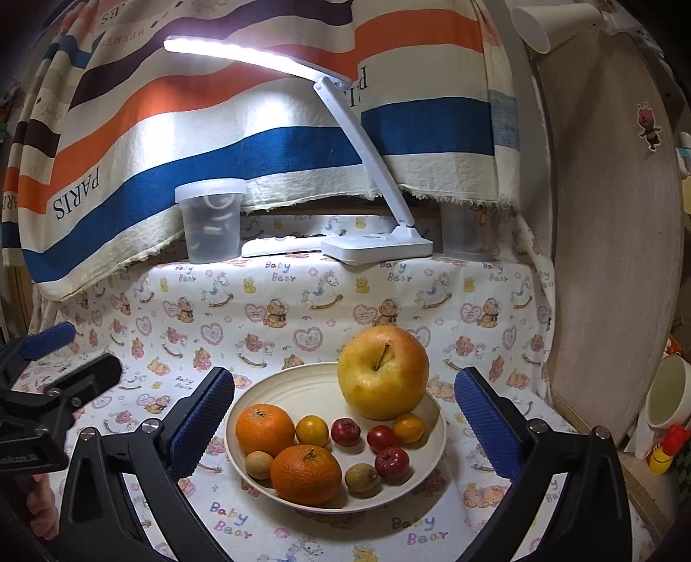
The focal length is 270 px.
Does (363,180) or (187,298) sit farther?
(363,180)

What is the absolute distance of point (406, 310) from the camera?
31.1 cm

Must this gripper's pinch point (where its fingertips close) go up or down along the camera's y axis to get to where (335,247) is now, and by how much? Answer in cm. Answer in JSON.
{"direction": "up", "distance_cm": 8.6}

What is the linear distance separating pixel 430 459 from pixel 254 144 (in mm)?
413

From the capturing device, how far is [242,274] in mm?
302

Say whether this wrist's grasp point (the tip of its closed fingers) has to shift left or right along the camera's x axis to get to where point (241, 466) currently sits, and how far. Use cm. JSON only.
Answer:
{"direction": "left", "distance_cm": 8.1}

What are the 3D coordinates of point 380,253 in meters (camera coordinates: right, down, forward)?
(0.039, -0.042, 0.294)

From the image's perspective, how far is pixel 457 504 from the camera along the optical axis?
13.7 centimetres

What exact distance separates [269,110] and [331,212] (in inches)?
7.43

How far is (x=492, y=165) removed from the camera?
226mm

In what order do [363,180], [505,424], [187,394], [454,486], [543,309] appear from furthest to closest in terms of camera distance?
[363,180] > [543,309] > [187,394] > [454,486] > [505,424]

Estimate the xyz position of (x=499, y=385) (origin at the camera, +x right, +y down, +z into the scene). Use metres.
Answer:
(0.206, 0.126, 0.296)

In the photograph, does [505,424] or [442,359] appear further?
[442,359]

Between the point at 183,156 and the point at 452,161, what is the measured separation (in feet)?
1.21

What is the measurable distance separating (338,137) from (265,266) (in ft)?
0.75

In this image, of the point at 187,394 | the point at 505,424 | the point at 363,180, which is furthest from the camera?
the point at 363,180

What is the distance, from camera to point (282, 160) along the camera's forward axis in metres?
0.32

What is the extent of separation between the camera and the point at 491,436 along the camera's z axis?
7.2cm

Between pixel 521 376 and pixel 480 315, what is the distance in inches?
4.94

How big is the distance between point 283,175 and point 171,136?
0.19m

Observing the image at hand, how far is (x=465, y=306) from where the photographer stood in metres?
0.30

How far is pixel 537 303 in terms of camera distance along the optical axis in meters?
0.30

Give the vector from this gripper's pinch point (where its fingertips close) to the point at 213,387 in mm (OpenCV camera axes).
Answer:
(-52, 0, -41)

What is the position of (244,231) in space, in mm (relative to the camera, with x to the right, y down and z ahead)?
(-166, -99, 408)

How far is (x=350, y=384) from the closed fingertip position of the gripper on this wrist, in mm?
106

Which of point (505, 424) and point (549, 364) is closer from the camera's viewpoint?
point (505, 424)

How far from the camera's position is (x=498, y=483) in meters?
0.16
